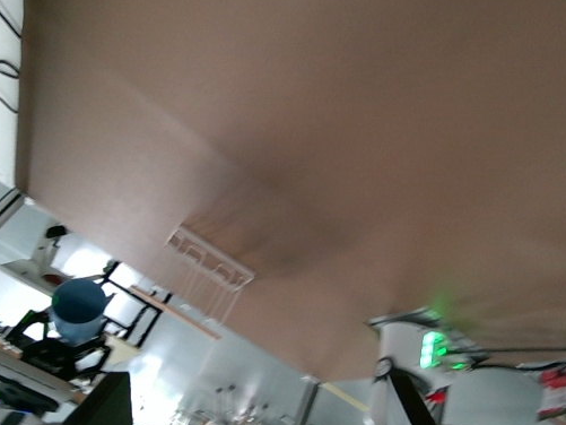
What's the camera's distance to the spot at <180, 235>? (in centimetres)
114.6 centimetres.

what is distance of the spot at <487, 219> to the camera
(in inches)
27.1 inches.

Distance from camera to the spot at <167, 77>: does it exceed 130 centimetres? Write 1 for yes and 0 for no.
0

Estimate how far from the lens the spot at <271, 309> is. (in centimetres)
129.7 centimetres.

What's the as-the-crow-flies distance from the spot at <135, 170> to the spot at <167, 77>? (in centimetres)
32.7 centimetres.

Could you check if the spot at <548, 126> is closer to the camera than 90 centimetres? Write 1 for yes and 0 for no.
1

